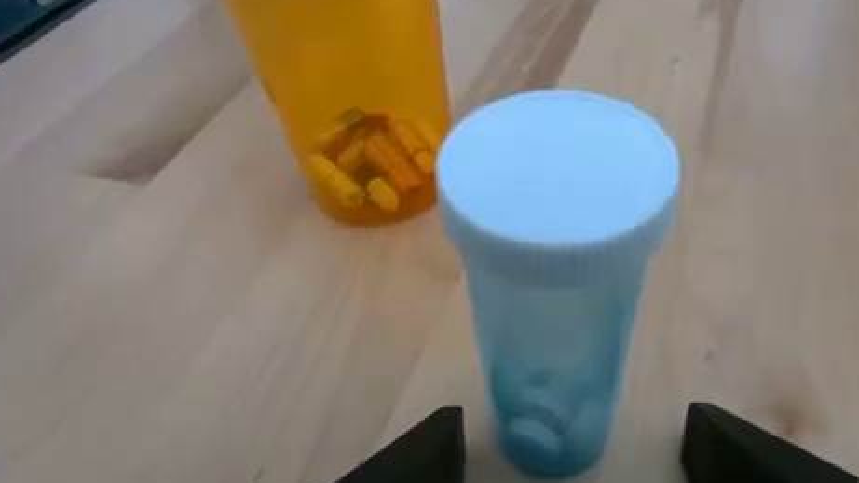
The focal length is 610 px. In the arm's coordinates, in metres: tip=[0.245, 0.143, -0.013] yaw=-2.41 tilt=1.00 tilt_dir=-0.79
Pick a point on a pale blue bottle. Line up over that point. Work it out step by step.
Pale blue bottle: at (554, 276)
Going straight down, the gripper lands at: (574, 428)
Gap right in the picture ≈ -0.003 m
Gap up in the picture ≈ -0.011 m (measured in the arm's xy plane; from this camera angle, the point appears above the landing spot)
Picture right, in the arm's axes = (cos(yaw), sin(yaw)) = (cos(-2.41), sin(-2.41)) = (-0.744, -0.668)
Picture up, in the arm's axes = (-sin(yaw), cos(yaw)) = (0.668, -0.744)
Move = gap right × picture right + gap up × picture up = -0.003 × (-0.744, -0.668) + (-0.011) × (0.668, -0.744) = (-0.005, 0.010) m
New position = tip + move = (0.245, 0.143) + (-0.005, 0.010) = (0.240, 0.153) m
Distance to move = √((-0.005)² + 0.010²) = 0.011 m
Lined up to begin with (within 0.02 m)? 0.011 < 0.02, so yes
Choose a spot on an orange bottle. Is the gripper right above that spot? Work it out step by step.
Orange bottle: at (338, 90)
Going straight down, the gripper lands at: (574, 428)
Gap right in the picture ≈ -0.043 m
Gap up in the picture ≈ 0.057 m
Picture right, in the arm's axes = (cos(yaw), sin(yaw)) = (cos(-2.41), sin(-2.41)) = (-0.744, -0.668)
Picture up, in the arm's axes = (-sin(yaw), cos(yaw)) = (0.668, -0.744)
Move = gap right × picture right + gap up × picture up = -0.043 × (-0.744, -0.668) + 0.057 × (0.668, -0.744) = (0.070, -0.014) m
New position = tip + move = (0.245, 0.143) + (0.070, -0.014) = (0.315, 0.129) m
Distance to move = √(0.070² + (-0.014)²) = 0.071 m
Lined up (within 0.02 m)? 0.071 ≥ 0.02, so no
